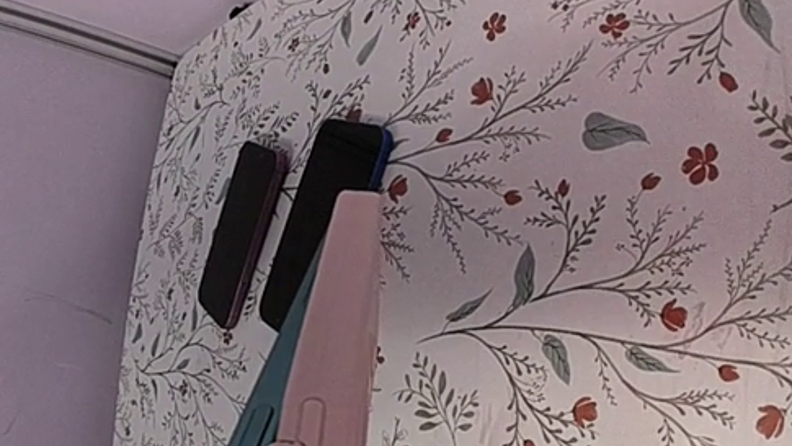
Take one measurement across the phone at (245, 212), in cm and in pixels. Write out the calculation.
Physical size ≈ 14.5 cm
Edge pixels: (213, 317), (266, 147)
Size in the image = √((266 − 213)² + (317 − 147)²) = 178 px
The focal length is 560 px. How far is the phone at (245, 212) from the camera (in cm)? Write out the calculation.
Depth = focal length × physical size ÷ size in the image = 560 × 14.5 ÷ 178 = 45.6 cm
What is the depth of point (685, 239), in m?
0.183
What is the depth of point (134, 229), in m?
0.724
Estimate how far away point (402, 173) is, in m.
0.314
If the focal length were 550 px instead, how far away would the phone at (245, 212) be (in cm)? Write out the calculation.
Depth = focal length × physical size ÷ size in the image = 550 × 14.5 ÷ 178 = 44.8 cm
